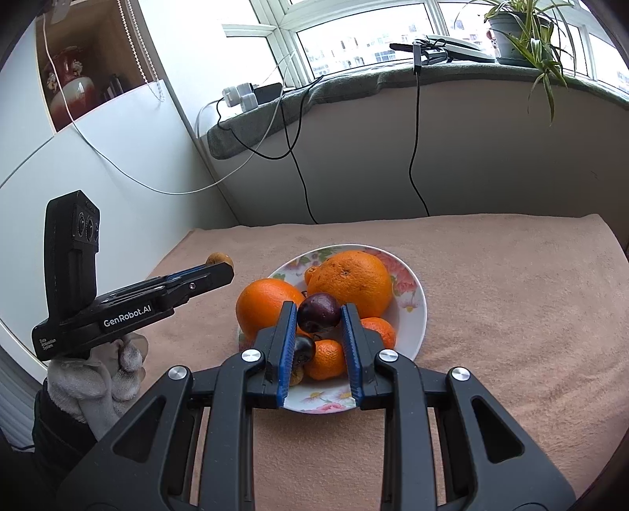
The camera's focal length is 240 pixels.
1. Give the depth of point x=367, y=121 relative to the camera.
0.363 meters
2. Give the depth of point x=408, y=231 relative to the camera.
0.296 meters
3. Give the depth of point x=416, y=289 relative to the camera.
0.193 meters
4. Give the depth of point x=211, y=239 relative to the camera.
0.467 meters
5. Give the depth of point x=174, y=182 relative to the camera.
0.492 meters
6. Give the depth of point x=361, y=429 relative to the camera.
0.144 meters
